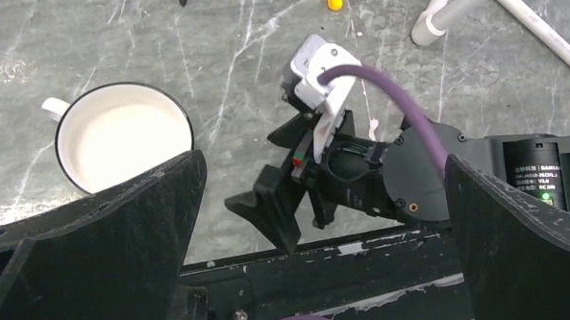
If only the white handled cup can be moved, which way, left or right, should it go in the camera image to line up with the gripper?
right
Which way does the white handled cup travel if it's shoved inward, toward the photo's middle, right or left?
right
